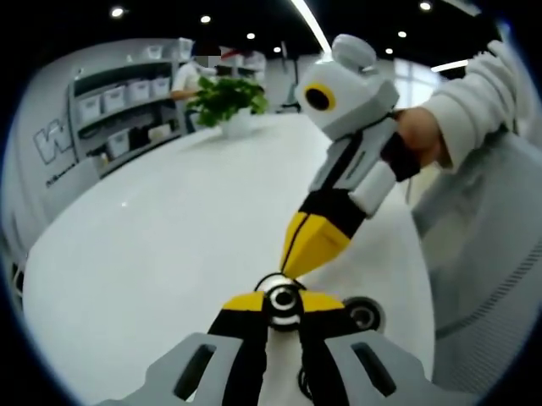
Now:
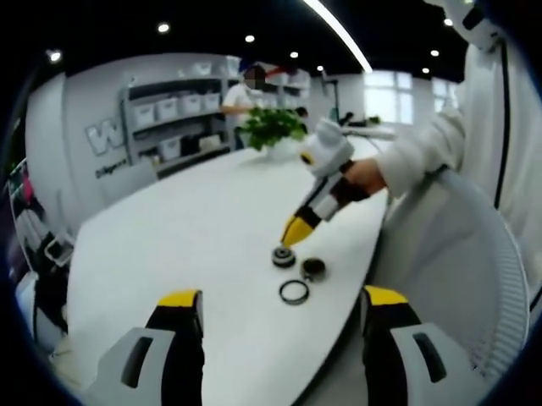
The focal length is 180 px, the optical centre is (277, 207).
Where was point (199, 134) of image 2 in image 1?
[148, 124]
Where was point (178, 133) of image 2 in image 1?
[126, 125]
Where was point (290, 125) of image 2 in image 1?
[249, 92]
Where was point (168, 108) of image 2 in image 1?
[114, 98]
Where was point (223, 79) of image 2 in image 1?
[173, 62]
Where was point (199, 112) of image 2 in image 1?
[147, 100]
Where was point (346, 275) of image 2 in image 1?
[408, 313]
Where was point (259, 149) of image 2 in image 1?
[213, 126]
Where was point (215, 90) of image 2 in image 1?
[165, 76]
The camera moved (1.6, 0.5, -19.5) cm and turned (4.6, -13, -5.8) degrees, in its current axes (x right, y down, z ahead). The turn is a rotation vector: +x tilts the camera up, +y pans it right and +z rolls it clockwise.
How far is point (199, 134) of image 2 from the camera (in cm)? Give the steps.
Same point in image 1: (148, 124)
Lens distortion: too large to triangulate
Estimated depth: about 264.1 cm
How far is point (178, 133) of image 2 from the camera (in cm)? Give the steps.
Same point in image 1: (126, 125)
Lens distortion: too large to triangulate
Estimated depth: about 235.0 cm
